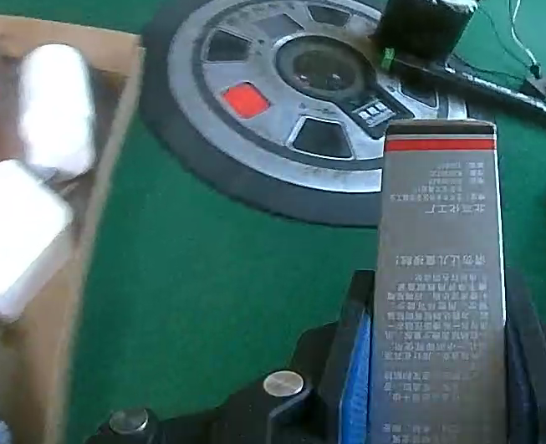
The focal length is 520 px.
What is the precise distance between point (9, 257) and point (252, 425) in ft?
0.46

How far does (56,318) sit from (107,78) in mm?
117

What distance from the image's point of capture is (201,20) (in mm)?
312

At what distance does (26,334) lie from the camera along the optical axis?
0.588ft

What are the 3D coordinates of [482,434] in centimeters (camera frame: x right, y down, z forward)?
(3.7, 4.1, 8.6)

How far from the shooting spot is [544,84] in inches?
12.92

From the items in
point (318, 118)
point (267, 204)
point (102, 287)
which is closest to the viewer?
point (102, 287)

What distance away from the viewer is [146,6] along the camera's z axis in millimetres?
314

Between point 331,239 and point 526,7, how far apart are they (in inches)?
14.34

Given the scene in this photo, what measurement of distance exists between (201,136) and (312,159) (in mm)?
58

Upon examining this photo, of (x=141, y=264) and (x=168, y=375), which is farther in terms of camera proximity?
(x=141, y=264)

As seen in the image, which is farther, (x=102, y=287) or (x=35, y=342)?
(x=102, y=287)

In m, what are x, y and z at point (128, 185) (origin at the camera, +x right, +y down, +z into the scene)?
(-0.069, -0.015, 0.234)

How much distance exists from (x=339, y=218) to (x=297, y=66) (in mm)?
111

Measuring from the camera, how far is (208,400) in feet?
0.61

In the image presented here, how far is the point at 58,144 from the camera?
0.21 m

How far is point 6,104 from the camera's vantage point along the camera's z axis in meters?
0.24

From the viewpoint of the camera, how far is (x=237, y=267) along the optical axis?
0.22m

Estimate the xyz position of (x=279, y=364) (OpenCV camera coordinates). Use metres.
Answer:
(0.001, 0.055, 0.197)

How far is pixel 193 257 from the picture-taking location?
8.62 inches

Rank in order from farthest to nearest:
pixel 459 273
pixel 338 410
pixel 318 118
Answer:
pixel 318 118
pixel 459 273
pixel 338 410

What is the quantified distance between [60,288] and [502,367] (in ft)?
0.54

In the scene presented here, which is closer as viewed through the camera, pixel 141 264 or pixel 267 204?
pixel 141 264
